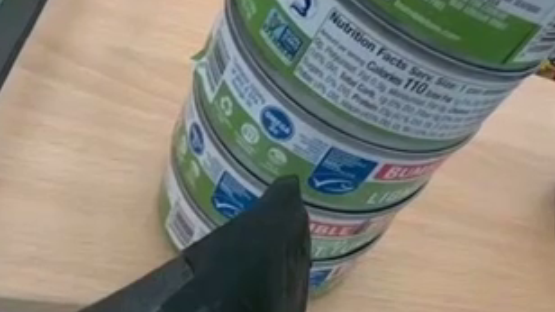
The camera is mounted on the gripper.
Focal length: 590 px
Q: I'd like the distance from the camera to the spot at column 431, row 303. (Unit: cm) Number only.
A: 23.9
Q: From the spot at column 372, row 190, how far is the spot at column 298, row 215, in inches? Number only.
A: 2.7
